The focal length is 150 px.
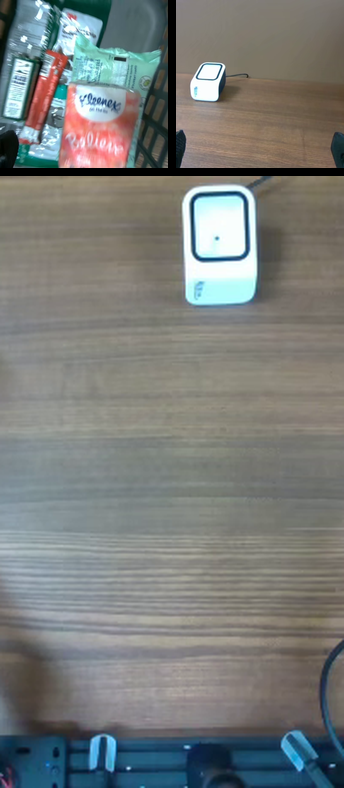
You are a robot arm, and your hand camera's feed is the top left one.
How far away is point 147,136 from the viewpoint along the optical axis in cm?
18.1

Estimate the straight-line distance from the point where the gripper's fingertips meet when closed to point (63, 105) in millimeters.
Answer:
149

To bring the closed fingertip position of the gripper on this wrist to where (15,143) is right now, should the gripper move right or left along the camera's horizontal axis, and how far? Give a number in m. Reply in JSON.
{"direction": "left", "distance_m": 0.049}

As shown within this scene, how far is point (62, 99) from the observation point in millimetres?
237

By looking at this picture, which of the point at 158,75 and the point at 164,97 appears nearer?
the point at 164,97

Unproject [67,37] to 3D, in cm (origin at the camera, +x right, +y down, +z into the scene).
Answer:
(-2.4, -6.9, 22.6)

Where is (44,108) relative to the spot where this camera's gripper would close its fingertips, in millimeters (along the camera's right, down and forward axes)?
(-66, 4, 140)

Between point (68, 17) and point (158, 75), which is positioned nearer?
point (158, 75)

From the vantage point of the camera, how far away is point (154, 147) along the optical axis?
0.161 meters

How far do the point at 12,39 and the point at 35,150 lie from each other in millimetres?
181

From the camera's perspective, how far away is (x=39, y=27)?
229 millimetres

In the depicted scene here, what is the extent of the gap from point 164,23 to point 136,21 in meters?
0.041

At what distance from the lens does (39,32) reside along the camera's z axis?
0.755ft

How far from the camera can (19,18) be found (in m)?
0.231

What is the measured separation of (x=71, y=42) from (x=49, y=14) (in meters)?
0.052

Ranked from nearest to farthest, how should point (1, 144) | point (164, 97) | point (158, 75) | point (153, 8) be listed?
point (1, 144) < point (164, 97) < point (158, 75) < point (153, 8)

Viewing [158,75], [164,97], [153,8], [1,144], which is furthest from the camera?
[153,8]

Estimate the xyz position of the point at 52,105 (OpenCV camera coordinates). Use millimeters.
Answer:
(-47, 33, 238)

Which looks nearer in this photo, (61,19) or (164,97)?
(164,97)

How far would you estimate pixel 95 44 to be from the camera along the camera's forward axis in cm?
22.7

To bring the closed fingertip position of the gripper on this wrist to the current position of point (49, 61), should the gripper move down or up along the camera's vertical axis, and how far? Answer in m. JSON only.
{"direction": "up", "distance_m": 0.067}

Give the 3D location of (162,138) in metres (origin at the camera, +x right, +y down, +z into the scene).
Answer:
(0.083, 0.058, 0.153)

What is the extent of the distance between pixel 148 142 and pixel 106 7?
19.7cm

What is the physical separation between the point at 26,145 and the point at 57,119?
0.069 meters

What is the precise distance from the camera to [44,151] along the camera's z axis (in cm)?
25.6

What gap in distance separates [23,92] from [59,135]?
88 millimetres

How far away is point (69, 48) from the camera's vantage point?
22.7cm
